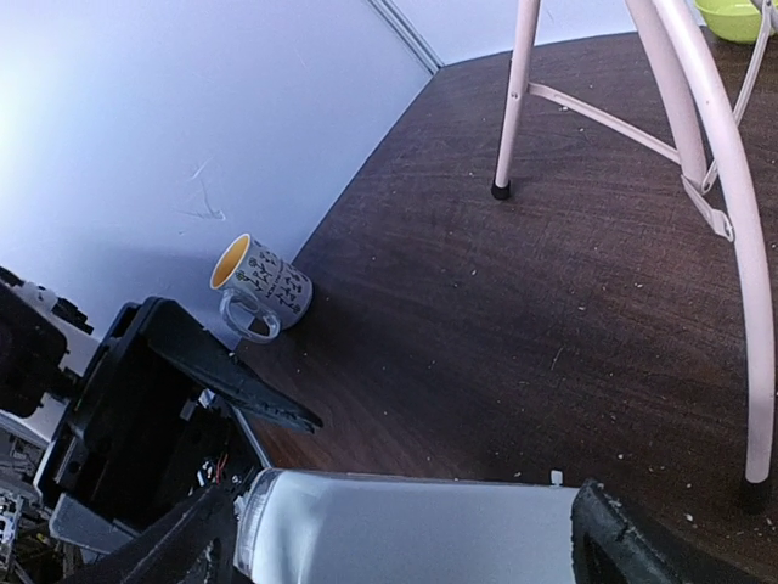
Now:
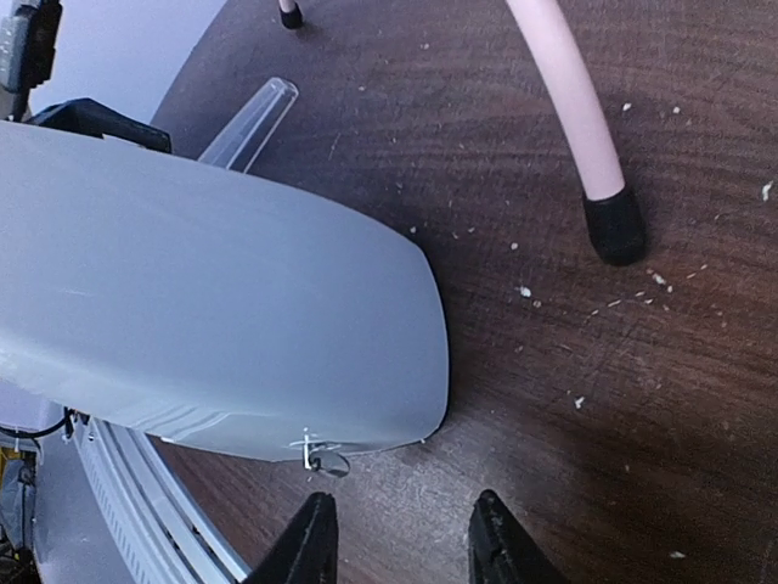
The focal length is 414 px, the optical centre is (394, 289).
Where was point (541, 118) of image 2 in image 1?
[722, 390]
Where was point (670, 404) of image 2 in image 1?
out of view
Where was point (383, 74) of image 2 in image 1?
[601, 301]
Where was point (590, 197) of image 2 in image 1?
[748, 479]
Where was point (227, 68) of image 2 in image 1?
[420, 209]
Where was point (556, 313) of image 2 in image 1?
[705, 533]
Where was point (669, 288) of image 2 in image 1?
[773, 528]
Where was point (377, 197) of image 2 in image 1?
[594, 421]
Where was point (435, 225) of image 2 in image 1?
[637, 457]
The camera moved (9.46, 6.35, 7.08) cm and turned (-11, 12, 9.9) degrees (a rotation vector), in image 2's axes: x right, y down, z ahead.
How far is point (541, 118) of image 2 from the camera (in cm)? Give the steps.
Match in image 1: (722, 390)
Lens distortion: too large to triangulate
Depth by eye ≈ 16.3 cm
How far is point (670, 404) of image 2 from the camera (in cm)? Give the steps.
Match in image 1: out of view, so can't triangulate
Depth by eye ≈ 10.8 cm
